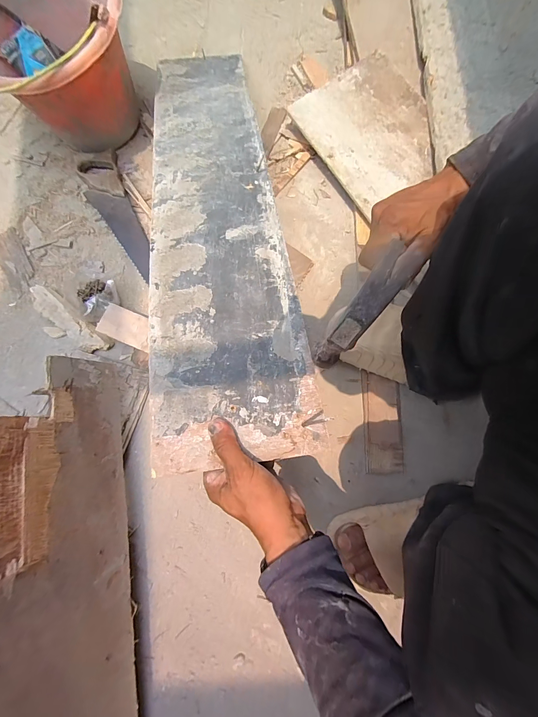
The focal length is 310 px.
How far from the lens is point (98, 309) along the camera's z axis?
0.57 m

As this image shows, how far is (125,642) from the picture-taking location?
430 mm

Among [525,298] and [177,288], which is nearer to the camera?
[525,298]

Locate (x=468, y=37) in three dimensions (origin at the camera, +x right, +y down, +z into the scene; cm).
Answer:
(42.9, -68.9, 66.4)

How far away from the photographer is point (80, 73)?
0.52 metres

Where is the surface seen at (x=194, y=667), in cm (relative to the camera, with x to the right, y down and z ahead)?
(-11.5, 47.5, 47.5)

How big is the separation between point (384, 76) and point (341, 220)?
31.2 centimetres

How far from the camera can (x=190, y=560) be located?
51.1 centimetres

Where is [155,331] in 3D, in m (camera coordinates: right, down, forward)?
(-0.147, -0.035, 0.402)

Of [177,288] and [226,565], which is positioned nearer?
[177,288]

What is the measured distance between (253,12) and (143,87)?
340 millimetres

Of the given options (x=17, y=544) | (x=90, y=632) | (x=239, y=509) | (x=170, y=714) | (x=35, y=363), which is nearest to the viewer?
(x=239, y=509)

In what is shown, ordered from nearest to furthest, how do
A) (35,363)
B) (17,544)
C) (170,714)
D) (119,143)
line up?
(17,544) < (170,714) < (35,363) < (119,143)

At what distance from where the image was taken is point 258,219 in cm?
48.1

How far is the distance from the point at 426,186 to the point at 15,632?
0.63 meters

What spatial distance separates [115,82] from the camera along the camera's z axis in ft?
2.00

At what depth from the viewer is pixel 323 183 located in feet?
2.17

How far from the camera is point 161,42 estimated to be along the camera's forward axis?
0.80m

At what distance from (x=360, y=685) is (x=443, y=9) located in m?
1.14

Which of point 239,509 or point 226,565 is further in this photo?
point 226,565

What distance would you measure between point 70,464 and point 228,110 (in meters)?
0.69

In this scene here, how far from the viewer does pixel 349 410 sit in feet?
1.85

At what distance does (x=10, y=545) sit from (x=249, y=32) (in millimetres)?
1124
